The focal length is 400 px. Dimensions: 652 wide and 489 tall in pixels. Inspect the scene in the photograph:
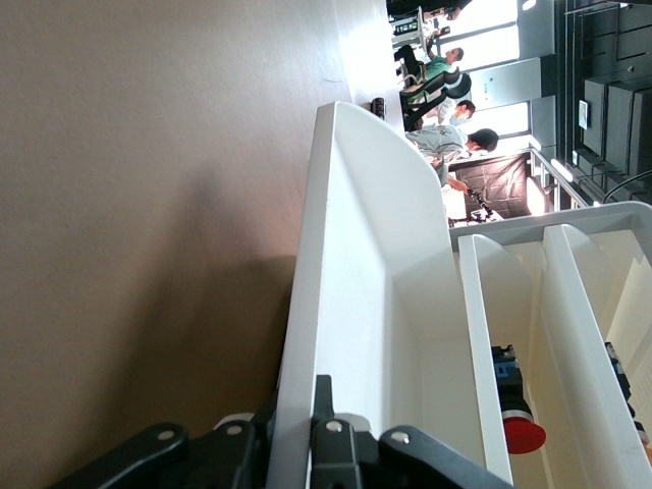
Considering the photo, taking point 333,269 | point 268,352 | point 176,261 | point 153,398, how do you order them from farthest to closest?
point 268,352 > point 333,269 > point 176,261 > point 153,398

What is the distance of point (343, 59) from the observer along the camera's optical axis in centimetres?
64.0

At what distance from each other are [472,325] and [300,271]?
16.3 centimetres

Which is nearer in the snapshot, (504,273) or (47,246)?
(47,246)

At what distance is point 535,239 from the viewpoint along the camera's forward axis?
328 mm

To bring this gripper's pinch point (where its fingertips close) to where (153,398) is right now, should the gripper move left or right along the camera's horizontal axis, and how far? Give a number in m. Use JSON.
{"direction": "left", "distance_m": 0.073}

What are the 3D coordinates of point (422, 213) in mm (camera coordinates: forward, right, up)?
(320, 75, 29)

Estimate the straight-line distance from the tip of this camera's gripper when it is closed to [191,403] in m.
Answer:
0.080

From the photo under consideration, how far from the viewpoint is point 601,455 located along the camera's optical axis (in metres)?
0.224

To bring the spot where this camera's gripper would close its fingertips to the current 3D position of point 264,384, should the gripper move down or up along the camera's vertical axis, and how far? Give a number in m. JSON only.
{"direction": "down", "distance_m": 0.035}

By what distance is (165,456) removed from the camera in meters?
0.103

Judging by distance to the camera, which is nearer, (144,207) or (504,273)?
(144,207)

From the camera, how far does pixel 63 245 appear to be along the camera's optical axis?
0.153 m

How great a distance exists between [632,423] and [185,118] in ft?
0.986

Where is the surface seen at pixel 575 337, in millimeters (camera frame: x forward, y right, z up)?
(256, 161, -58)

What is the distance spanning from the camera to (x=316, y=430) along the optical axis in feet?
0.374

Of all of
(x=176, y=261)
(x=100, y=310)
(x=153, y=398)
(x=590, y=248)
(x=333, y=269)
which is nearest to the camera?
(x=100, y=310)

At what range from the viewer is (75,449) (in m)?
0.148

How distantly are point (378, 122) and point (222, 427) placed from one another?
0.211m

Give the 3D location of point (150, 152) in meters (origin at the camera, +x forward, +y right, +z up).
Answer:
(0.203, -0.093, 0.050)

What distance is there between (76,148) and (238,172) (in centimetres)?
12.8

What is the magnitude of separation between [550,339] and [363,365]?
6.34 inches

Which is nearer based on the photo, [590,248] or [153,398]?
[153,398]

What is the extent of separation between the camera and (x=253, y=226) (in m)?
0.294

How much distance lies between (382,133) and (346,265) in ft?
0.310

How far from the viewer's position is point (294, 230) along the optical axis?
0.368 meters

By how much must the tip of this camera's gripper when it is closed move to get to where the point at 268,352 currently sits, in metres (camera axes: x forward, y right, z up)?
(0.129, -0.035, -0.015)
